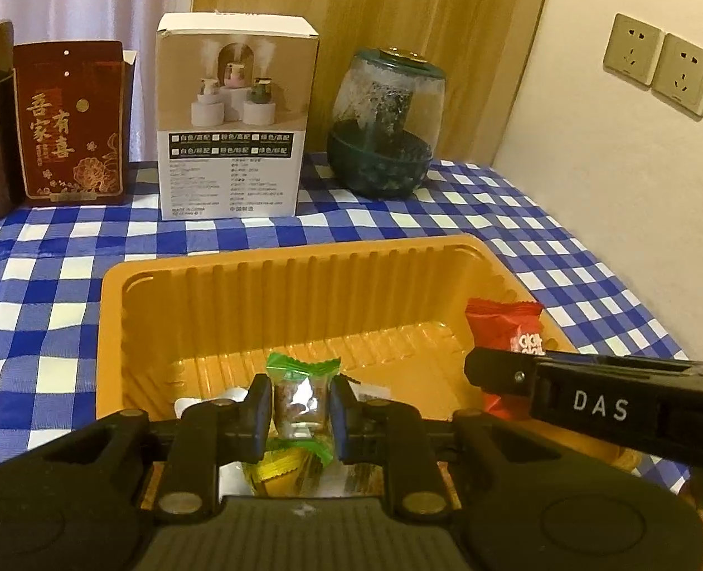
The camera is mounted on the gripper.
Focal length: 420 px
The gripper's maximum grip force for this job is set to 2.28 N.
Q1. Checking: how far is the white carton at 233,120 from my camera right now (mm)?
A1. 329

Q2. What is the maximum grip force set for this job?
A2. The maximum grip force is set to 2.28 N.

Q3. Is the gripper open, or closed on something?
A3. Closed on a small packet

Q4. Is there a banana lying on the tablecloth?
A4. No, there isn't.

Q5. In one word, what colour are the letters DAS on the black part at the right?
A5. White

